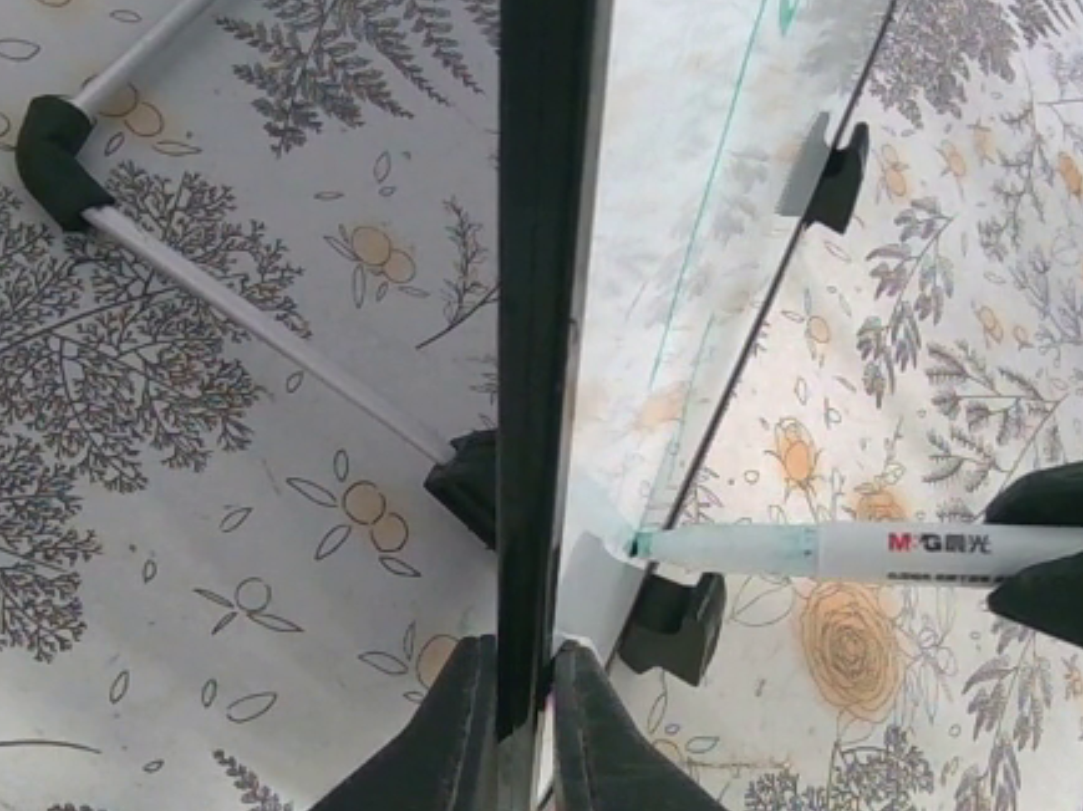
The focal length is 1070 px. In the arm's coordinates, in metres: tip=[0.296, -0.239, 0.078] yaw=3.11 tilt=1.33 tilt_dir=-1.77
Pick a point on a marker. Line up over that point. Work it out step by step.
Marker: at (912, 553)
Spot straight below the gripper: (335, 747)
Error right in the picture ≈ 0.053 m
Error up in the picture ≈ 0.020 m
Picture right, in the arm's axes = (cos(yaw), sin(yaw)) = (cos(3.11), sin(3.11)) = (-1.000, 0.032)
Picture up, in the arm's axes = (-sin(yaw), cos(yaw)) = (-0.032, -1.000)
Move = error right × picture right + error up × picture up = 0.053 × (-1.000, 0.032) + 0.020 × (-0.032, -1.000) = (-0.054, -0.018) m
Target = tip + move = (0.296, -0.239) + (-0.054, -0.018) = (0.242, -0.257) m
Length of the move = √((-0.054)² + (-0.018)²) = 0.057 m
Lined up to begin with (within 0.02 m)? 0.057 ≥ 0.02, so no
